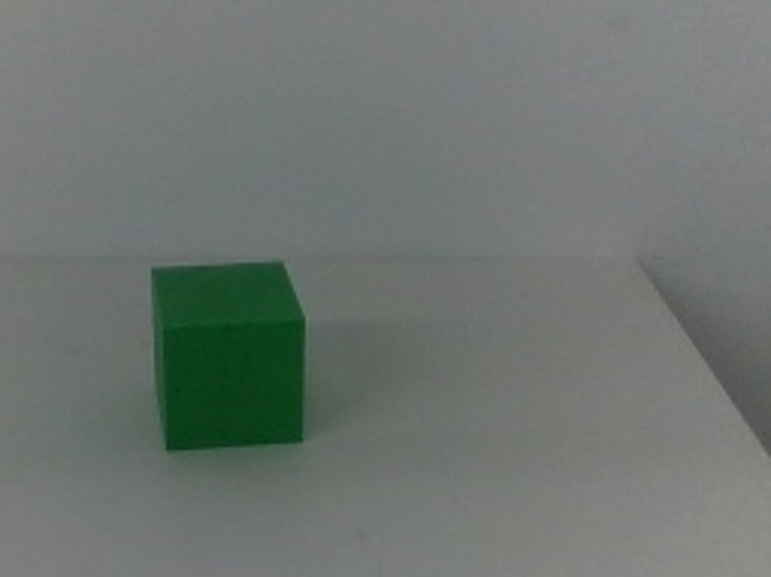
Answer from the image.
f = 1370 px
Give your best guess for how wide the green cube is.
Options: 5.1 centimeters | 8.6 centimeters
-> 5.1 centimeters
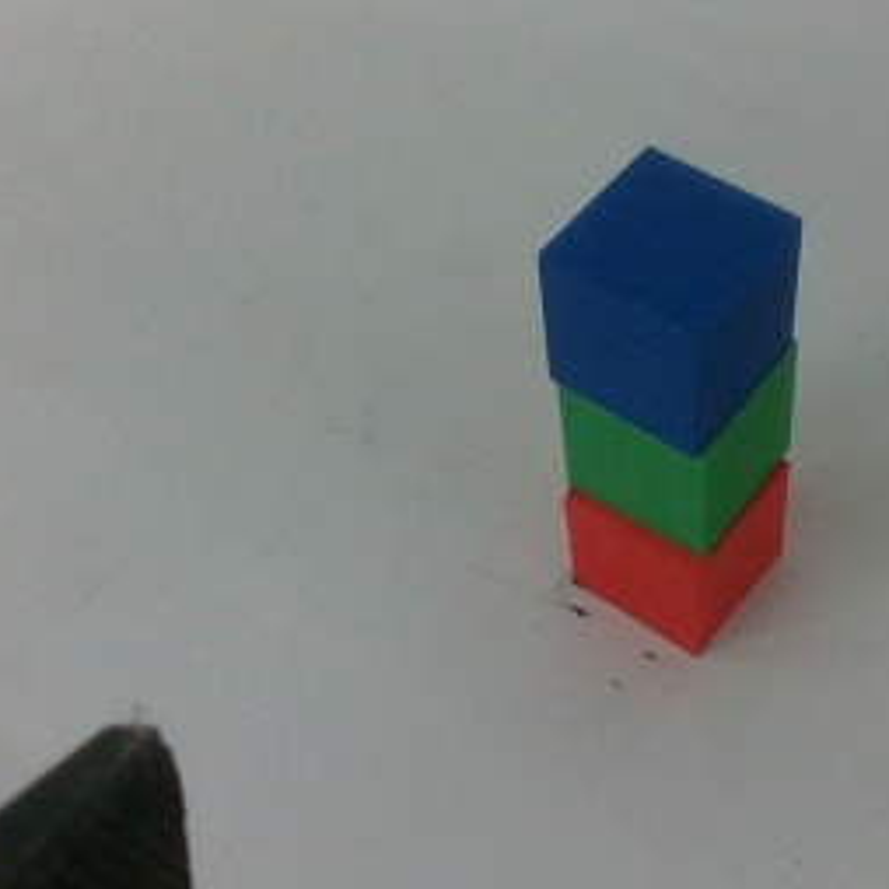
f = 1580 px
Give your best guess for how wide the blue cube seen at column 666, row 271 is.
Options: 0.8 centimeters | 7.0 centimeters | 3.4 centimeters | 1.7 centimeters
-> 7.0 centimeters
